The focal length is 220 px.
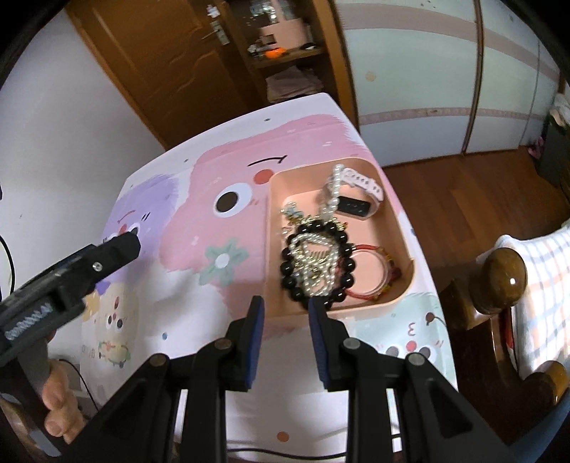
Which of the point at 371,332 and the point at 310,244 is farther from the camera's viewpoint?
the point at 310,244

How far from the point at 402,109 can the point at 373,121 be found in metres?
0.165

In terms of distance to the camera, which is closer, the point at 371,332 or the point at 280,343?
the point at 371,332

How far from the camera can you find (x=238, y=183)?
342 millimetres

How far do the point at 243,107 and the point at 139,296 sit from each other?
1.438 metres

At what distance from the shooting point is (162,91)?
1024 millimetres

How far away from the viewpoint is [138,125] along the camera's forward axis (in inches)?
43.82

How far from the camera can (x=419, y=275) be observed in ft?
0.630

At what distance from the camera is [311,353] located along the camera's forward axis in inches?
7.46

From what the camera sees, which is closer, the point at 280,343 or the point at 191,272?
the point at 280,343

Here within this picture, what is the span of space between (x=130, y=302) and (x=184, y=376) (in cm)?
32.7

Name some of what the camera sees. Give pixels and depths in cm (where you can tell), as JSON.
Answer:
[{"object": "wooden chair knob", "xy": [506, 278]}, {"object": "checked cloth", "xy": [538, 285]}, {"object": "pearl necklace", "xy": [333, 199]}, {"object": "pink tray", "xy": [395, 228], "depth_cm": 18.8}, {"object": "white-strapped watch", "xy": [359, 199], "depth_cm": 24.5}, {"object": "red bangle", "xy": [374, 271]}]

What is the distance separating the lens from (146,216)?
39.6 cm

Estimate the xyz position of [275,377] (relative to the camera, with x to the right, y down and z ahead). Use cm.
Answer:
(-0.9, 13.0, 18.7)

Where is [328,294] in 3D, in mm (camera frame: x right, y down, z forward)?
(41, 47, 204)

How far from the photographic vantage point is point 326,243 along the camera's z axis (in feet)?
0.776

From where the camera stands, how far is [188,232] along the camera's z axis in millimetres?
323

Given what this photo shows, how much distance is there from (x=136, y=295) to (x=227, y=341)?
1.043ft
